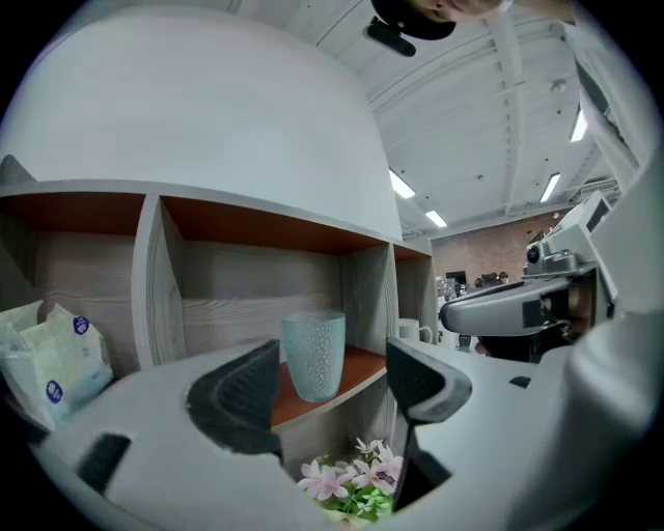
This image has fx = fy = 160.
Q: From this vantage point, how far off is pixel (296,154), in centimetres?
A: About 32.1 centimetres from the camera.
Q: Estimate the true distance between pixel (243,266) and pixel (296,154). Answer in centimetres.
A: Close to 28.6 centimetres.
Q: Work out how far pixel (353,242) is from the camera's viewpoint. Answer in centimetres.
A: That's 25.3 centimetres.
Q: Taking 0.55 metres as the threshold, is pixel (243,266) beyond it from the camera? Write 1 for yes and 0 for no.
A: 0
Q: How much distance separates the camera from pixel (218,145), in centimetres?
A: It's about 20.9 centimetres away.
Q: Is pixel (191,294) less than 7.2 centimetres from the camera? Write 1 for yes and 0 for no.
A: 0
